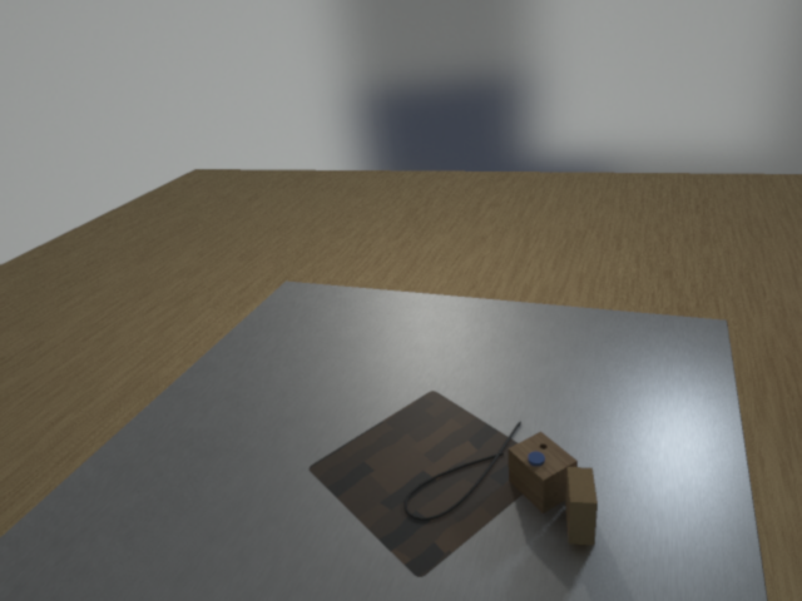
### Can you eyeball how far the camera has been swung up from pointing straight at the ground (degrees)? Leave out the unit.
61

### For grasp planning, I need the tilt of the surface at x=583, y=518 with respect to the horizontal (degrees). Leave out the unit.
90

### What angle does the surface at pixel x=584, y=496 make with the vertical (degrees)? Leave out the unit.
88

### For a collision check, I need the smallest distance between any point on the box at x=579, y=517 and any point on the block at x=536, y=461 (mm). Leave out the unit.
10

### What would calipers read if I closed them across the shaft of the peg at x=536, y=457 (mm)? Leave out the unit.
26

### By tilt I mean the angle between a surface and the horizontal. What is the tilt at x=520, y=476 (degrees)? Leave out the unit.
90

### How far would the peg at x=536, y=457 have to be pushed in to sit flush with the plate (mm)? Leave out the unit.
7

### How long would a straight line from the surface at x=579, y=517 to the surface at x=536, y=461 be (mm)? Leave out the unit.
106

